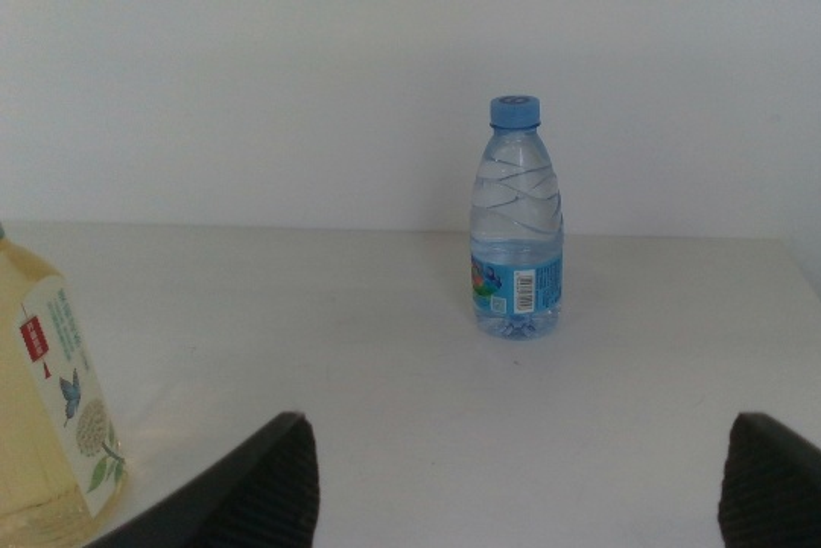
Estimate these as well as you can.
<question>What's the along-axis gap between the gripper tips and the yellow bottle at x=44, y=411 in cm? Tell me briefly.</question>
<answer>Roughly 16.1 cm ahead of the tips.</answer>
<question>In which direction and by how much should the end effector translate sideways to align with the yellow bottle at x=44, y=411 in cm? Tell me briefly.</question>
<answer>Something like 20.0 cm to the left.</answer>
